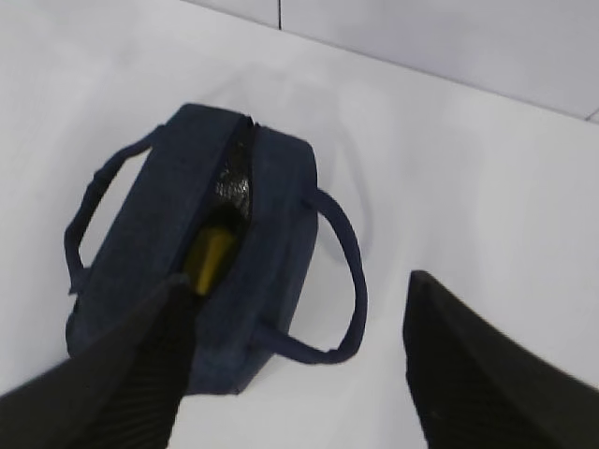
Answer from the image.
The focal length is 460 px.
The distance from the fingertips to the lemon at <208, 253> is 30.9 cm.
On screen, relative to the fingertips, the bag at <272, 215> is higher.
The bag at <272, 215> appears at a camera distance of 32.2 cm.
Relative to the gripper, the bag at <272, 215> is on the left.
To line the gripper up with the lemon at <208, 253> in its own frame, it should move 7.6 cm left and 13.8 cm down.
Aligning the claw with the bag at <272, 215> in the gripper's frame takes 1.3 cm left and 6.5 cm down.
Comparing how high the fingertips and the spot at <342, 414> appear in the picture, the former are higher.
